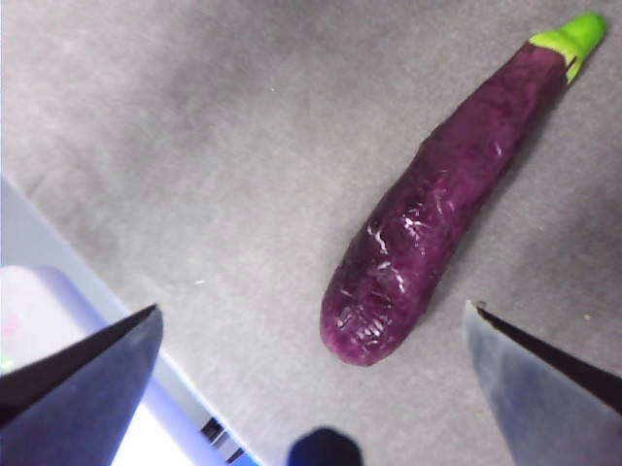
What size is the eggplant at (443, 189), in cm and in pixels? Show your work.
Physical size ≈ 15.0 cm
Endpoints: (336, 355), (546, 31)
Size in pixels = √((546 - 336)² + (355 - 31)²) = 386 px
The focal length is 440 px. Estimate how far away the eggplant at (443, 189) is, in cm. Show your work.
Depth = focal length · physical size / size in pixels = 440 · 15.0 / 386 = 17.1 cm
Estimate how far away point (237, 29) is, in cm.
22.8
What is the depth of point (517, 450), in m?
0.099
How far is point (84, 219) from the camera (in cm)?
25.1
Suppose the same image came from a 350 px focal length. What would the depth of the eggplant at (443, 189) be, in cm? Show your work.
Depth = focal length · physical size / size in pixels = 350 · 15.0 / 386 = 13.6 cm
